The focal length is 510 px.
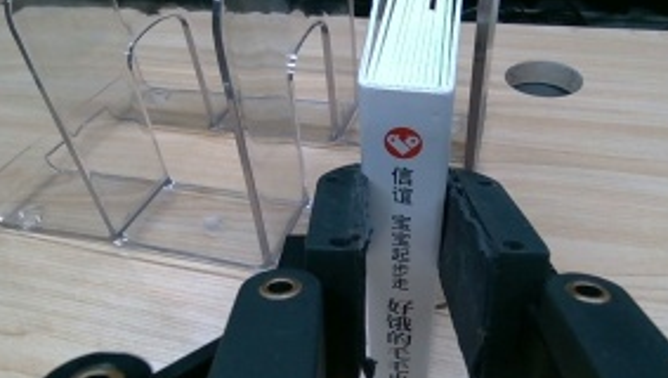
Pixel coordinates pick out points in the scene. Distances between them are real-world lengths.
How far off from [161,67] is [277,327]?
1.211ft

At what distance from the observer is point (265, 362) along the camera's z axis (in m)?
0.058

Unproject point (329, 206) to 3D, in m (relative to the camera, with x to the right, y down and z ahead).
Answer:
(-0.001, 0.003, 0.087)

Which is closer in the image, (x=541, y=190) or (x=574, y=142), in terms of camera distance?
(x=541, y=190)

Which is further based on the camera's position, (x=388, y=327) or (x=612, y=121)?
(x=612, y=121)

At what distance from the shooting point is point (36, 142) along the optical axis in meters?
0.291

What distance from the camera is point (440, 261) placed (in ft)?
0.332

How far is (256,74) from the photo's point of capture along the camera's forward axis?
0.184 metres

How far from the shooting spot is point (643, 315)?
2.51 inches

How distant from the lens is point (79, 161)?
21.7 cm

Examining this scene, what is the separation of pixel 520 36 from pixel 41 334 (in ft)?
1.172

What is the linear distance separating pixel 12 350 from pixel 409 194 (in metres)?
0.200

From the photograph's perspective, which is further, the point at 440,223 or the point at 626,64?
the point at 626,64

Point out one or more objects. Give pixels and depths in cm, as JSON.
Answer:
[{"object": "table", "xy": [546, 76], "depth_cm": 33.7}]

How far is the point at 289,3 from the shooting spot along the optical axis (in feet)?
0.685

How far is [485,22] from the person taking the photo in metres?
0.148

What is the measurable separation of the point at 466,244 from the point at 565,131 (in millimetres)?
236

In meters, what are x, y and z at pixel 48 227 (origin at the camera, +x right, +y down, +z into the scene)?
(-0.145, 0.020, 0.268)
